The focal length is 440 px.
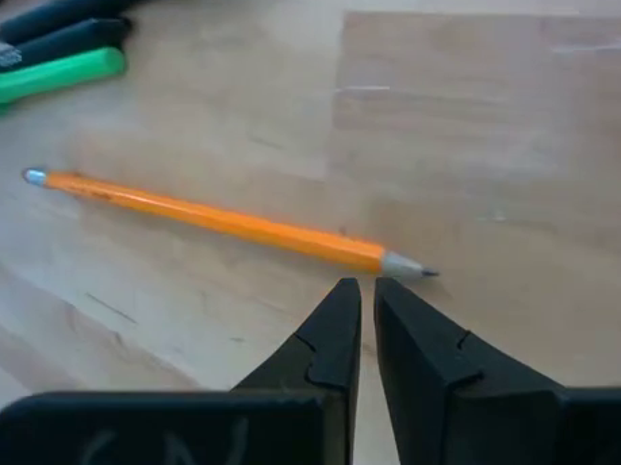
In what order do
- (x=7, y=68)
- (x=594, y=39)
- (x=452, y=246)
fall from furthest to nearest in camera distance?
1. (x=7, y=68)
2. (x=452, y=246)
3. (x=594, y=39)

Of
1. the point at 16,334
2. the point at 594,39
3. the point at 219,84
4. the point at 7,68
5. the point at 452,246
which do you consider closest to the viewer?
the point at 594,39

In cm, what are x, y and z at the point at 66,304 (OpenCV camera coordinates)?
(-11.9, 3.5, 22.1)

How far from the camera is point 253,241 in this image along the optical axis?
0.14 meters

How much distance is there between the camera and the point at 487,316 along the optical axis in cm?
10.5

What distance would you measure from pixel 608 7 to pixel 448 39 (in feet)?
0.10

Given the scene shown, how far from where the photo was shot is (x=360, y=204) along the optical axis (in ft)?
0.39

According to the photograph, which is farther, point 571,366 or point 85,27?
point 85,27

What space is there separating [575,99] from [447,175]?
30mm

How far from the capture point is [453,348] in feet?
0.23

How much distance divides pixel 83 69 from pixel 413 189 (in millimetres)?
125

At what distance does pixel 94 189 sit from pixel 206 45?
7.9cm

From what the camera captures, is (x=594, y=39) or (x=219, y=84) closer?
(x=594, y=39)

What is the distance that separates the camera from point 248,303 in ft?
0.49

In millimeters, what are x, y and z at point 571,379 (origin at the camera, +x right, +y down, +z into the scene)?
(60, 34, 98)

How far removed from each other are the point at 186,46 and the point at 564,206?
0.12 m

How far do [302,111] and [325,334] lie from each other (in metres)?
0.07

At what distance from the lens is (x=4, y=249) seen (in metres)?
0.24

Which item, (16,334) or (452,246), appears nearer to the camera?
(452,246)

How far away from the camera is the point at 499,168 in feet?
0.31

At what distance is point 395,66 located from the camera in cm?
10.3

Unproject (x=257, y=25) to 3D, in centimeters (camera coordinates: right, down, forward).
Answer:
(-1.4, -5.8, 12.2)

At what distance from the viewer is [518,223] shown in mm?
96
